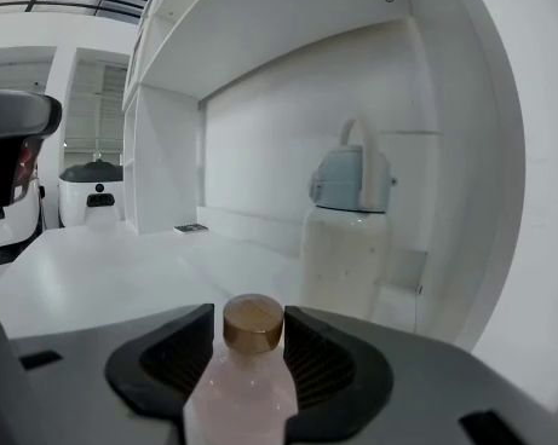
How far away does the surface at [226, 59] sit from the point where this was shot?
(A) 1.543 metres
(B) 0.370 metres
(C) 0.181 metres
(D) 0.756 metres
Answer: (B) 0.370 metres
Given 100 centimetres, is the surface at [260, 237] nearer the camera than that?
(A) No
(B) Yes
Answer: (B) Yes
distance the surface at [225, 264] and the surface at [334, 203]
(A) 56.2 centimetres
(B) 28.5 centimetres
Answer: (B) 28.5 centimetres
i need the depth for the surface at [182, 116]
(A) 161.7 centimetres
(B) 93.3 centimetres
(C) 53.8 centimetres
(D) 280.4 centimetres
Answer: (C) 53.8 centimetres
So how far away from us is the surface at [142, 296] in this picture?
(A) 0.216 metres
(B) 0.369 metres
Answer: (A) 0.216 metres
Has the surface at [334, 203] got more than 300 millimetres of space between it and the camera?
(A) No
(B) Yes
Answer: (A) No
